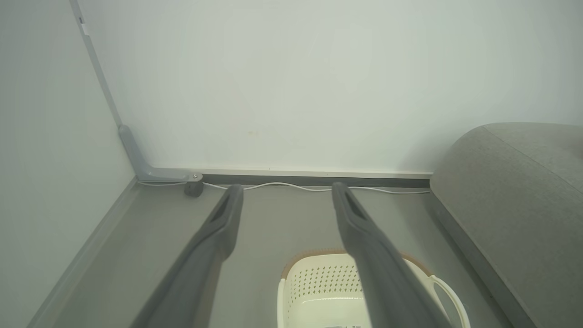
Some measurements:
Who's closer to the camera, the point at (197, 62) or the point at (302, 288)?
That would be the point at (302, 288).

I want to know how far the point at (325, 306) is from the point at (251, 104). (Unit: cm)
Around 56.4 cm, point to point.

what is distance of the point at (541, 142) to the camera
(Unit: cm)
Roughly 45.7 cm.

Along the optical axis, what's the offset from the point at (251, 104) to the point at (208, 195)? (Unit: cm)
The point at (208, 195) sits 12.6 cm further back.

